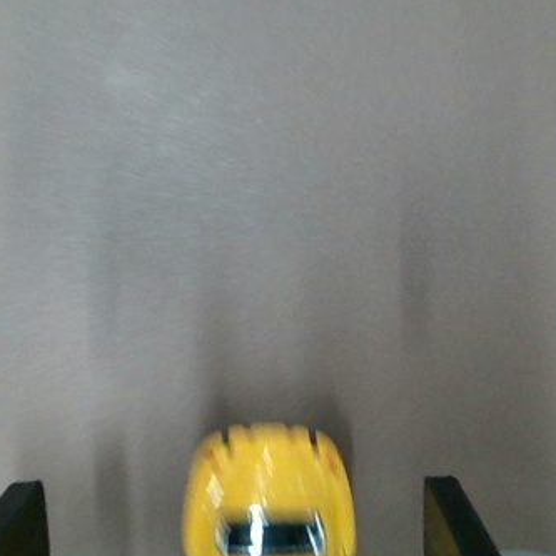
> Which way and how far, on each of its three axes, should the hand travel to reach the yellow beetle car, in centimeters? Answer in JSON. Positive means left and down and forward.
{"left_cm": -0.8, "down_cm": 0.5, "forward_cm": -1.4}
